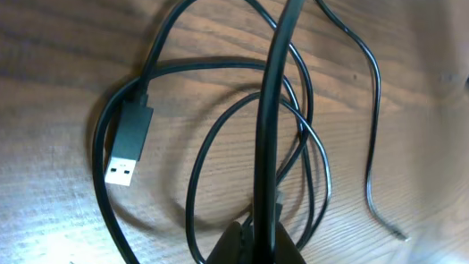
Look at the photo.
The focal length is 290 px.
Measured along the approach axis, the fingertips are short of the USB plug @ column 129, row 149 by 2.0 inches.
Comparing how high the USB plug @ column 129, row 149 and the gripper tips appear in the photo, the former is higher.
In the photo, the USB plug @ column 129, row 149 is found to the left of the gripper.
